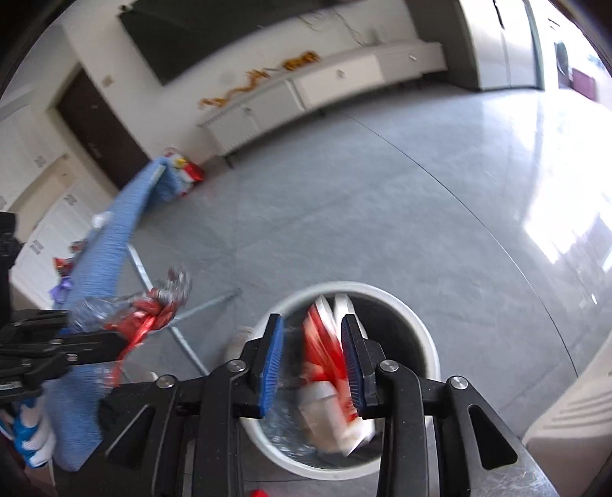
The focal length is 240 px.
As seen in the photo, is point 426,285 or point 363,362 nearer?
point 363,362

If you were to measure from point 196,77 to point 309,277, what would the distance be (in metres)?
1.553

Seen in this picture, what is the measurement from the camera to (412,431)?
4.7 centimetres

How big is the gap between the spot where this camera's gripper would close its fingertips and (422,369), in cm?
15.0

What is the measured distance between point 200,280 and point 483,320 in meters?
0.910

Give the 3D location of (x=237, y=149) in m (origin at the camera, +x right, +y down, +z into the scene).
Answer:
(-0.508, -0.755, 1.430)

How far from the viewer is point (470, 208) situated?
0.559 m

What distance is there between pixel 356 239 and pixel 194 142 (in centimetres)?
152.7

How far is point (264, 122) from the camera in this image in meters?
1.260

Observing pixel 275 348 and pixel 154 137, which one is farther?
pixel 154 137

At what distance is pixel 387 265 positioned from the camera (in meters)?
0.567

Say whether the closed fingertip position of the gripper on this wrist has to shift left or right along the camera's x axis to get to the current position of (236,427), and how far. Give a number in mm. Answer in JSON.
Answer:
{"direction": "left", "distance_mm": 22}

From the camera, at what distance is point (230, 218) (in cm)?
101.6

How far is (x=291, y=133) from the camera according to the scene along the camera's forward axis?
4.549ft

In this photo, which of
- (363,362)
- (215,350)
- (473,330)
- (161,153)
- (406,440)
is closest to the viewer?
(406,440)

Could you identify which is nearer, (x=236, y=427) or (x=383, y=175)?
(x=236, y=427)

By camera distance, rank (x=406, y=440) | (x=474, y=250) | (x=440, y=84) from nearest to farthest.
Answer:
(x=406, y=440) → (x=474, y=250) → (x=440, y=84)

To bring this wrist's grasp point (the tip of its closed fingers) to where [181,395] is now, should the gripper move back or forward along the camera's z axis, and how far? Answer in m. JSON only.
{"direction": "back", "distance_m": 0.067}

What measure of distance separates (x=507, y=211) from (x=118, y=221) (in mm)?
884

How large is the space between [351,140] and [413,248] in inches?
28.62

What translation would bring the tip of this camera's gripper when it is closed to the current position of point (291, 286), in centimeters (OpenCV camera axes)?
(-5.8, 3.6, 51.9)

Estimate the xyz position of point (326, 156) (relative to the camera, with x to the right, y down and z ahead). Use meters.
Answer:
(0.068, -0.484, 1.023)

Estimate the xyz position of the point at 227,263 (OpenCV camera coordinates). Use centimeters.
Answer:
(-31.0, 1.0, 83.3)

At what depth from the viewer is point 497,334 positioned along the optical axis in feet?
1.161

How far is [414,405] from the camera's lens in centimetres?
5.6

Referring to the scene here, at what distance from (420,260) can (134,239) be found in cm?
208.8

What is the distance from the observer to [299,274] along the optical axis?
66.5cm
